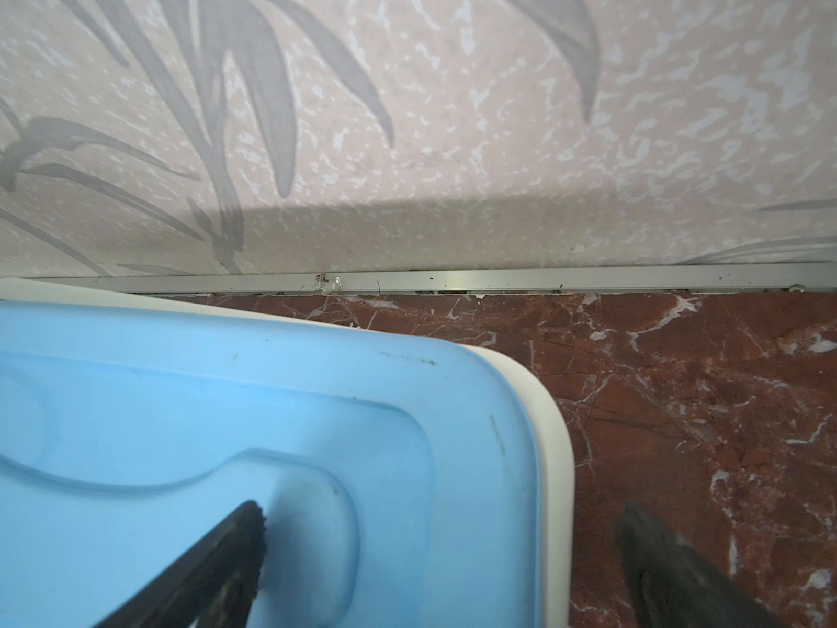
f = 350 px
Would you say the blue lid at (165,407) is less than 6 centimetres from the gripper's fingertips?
no

